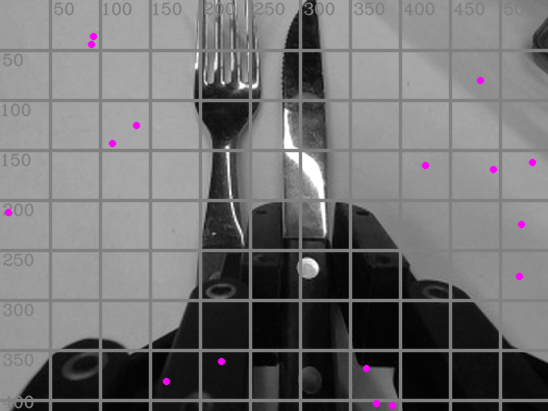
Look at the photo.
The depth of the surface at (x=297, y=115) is 11.4 centimetres.
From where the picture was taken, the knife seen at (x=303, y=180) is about 9.7 centimetres away.
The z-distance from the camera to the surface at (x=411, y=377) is 6.3 centimetres.
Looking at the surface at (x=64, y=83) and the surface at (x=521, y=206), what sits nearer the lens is the surface at (x=521, y=206).
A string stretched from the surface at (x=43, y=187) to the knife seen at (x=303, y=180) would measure 8.5 centimetres.
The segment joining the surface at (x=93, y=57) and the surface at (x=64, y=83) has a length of 1.5 centimetres.
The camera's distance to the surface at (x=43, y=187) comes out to 11.9 centimetres.
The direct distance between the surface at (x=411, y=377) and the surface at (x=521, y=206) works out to 8.2 centimetres.
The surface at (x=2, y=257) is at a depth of 11.0 centimetres.
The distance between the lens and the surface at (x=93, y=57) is 14.3 centimetres.
